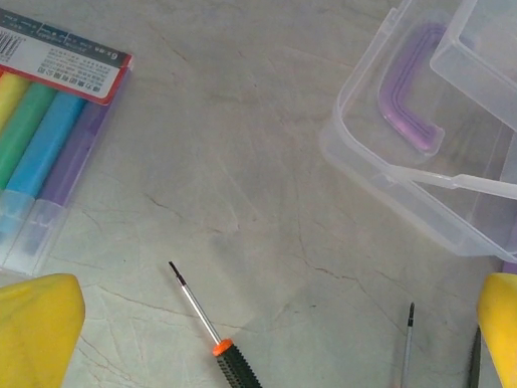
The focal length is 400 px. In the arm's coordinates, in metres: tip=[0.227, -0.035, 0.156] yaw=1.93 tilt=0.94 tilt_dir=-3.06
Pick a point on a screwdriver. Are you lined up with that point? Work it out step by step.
Screwdriver: at (239, 367)
Where the gripper would land if lowered straight down: (191, 316)
Offset right in the picture ≈ 0.025 m
Offset up in the picture ≈ -0.024 m
Picture right, in the arm's axes = (cos(yaw), sin(yaw)) = (cos(1.93), sin(1.93)) = (-0.352, 0.936)
Picture up, in the arm's axes = (-sin(yaw), cos(yaw)) = (-0.936, -0.352)
Move = offset right · picture right + offset up · picture up = 0.025 · (-0.352, 0.936) + (-0.024) · (-0.936, -0.352) = (0.014, 0.032) m
New position = tip + move = (0.227, -0.035) + (0.014, 0.032) = (0.241, -0.003) m
Distance to move = √(0.014² + 0.032²) = 0.035 m
Lined up (within 0.02 m)? 0.035 ≥ 0.02, so no
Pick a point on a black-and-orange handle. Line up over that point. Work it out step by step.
Black-and-orange handle: at (226, 348)
Where the gripper would land if lowered straight down: (191, 316)
Offset right in the picture ≈ 0.019 m
Offset up in the picture ≈ -0.016 m
Picture right, in the arm's axes = (cos(yaw), sin(yaw)) = (cos(1.93), sin(1.93)) = (-0.352, 0.936)
Picture up, in the arm's axes = (-sin(yaw), cos(yaw)) = (-0.936, -0.352)
Move = offset right · picture right + offset up · picture up = 0.019 · (-0.352, 0.936) + (-0.016) · (-0.936, -0.352) = (0.008, 0.023) m
New position = tip + move = (0.227, -0.035) + (0.008, 0.023) = (0.235, -0.012) m
Distance to move = √(0.008² + 0.023²) = 0.024 m
Lined up before the move (within 0.02 m)? 0.024 ≥ 0.02, so no
